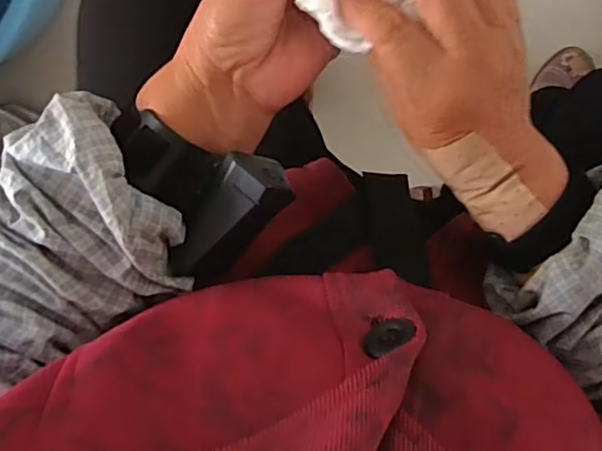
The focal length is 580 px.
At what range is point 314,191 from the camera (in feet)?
1.37

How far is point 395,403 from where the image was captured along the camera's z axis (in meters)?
0.24

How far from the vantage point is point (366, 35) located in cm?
27.6

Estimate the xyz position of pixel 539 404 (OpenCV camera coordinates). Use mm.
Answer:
(107, 78, 256)

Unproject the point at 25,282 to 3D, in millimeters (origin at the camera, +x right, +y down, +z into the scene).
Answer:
(-125, 23, 307)

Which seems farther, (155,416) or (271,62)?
(271,62)

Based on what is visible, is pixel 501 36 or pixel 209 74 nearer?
pixel 501 36

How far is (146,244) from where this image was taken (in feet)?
0.98

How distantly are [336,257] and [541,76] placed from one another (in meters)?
0.59

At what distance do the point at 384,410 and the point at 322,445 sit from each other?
0.03m

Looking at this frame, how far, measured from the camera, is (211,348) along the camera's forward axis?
0.27 meters

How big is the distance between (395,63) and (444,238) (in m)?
0.17

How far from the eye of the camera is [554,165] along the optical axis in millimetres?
308

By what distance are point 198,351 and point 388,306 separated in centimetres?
9.0

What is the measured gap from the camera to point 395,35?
0.863 feet

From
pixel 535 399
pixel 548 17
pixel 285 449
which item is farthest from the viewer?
pixel 548 17

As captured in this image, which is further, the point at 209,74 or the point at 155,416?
the point at 209,74

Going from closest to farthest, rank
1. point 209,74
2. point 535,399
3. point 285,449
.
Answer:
point 285,449 → point 535,399 → point 209,74

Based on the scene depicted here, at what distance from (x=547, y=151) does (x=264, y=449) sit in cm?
20.8

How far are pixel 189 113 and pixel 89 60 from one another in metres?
0.21

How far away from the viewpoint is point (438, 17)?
0.26 meters

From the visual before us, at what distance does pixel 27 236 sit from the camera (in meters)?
0.30

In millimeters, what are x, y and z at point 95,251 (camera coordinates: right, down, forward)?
(-94, 9, 303)
